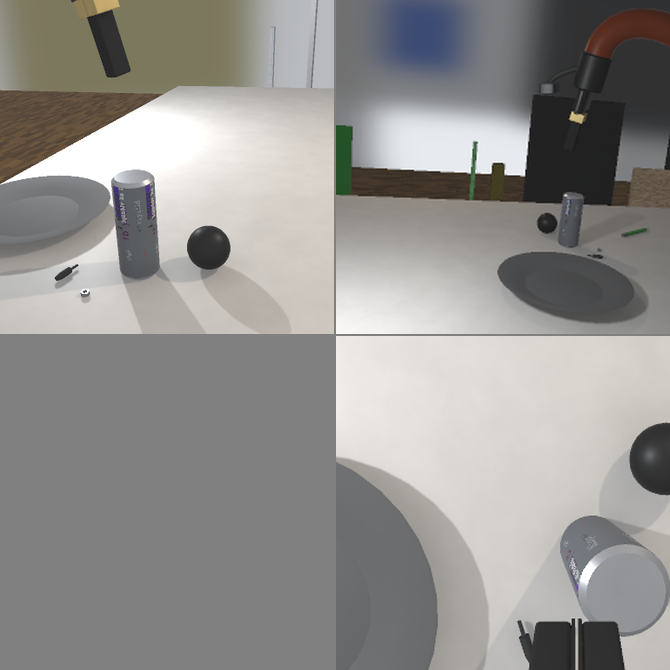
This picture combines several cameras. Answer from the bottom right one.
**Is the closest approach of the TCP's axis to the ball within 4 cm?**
nope

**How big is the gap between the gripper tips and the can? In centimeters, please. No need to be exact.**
approximately 12 cm

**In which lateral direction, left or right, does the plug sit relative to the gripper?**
left

